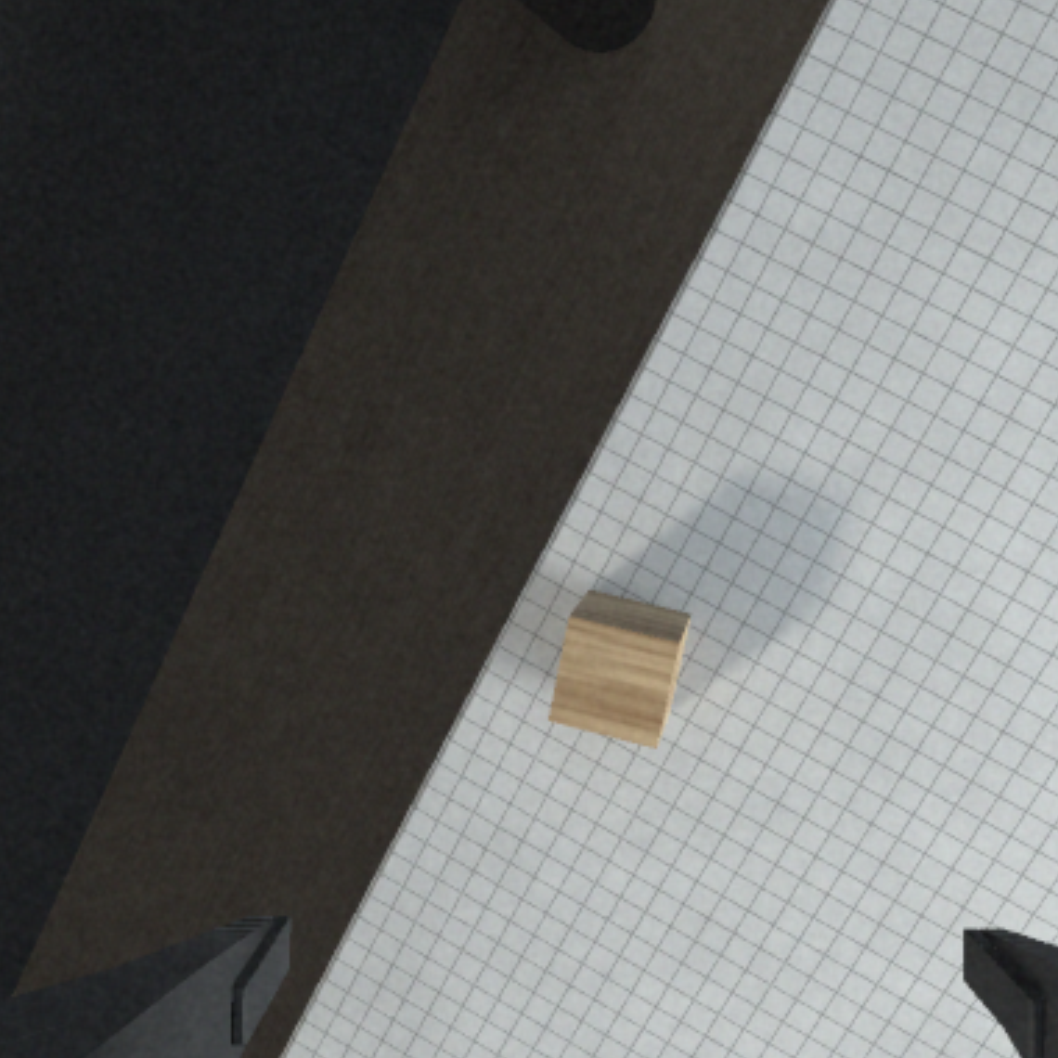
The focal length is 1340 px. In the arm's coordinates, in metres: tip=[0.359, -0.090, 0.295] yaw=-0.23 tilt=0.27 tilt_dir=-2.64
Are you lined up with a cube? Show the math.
Cube: pixel (619, 666)
Going straight down, the gripper lands at: (743, 559)
Error right in the image ≈ -0.031 m
Error up in the image ≈ -0.026 m
Image right, in the arm's axes = (cos(yaw), sin(yaw)) = (cos(-0.23), sin(-0.23)) = (0.974, -0.228)
Image up, in the arm's axes = (-sin(yaw), cos(yaw)) = (0.228, 0.974)
Move = error right * image right + error up * image up = -0.031 * (0.974, -0.228) + (-0.026) * (0.228, 0.974) = (-0.036, -0.018) m
New position = tip + move = (0.359, -0.090) + (-0.036, -0.018) = (0.323, -0.108) m
Length of the move = sqrt((-0.036)^2 + (-0.018)^2) = 0.040 m
Lined up (within 0.02 m)? 0.040 >= 0.02, so no
